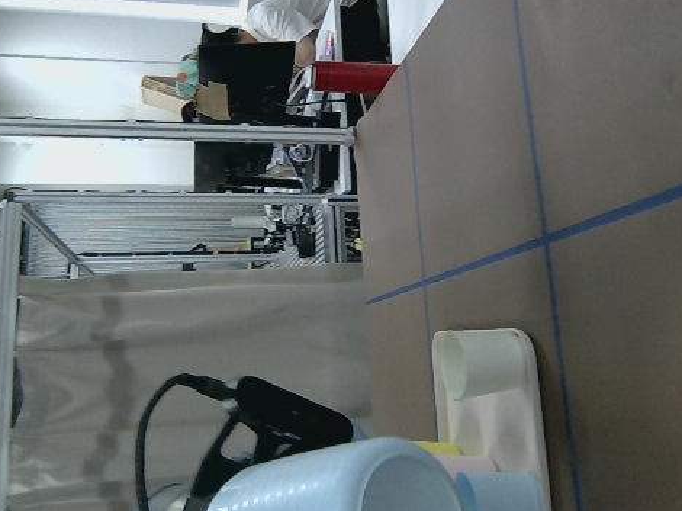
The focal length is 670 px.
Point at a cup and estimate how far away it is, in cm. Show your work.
Pixel: (483, 362)
Edges: (476, 330), (487, 392)
Span in pixels = √((487 − 476)² + (392 − 330)²) = 63 px
Physical span ≈ 7.2 cm
Depth = focal length × physical span ÷ span in pixels = 670 × 7.2 ÷ 63 = 76.6 cm
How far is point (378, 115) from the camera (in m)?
1.377
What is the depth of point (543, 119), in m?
0.722
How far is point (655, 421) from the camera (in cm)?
54.9
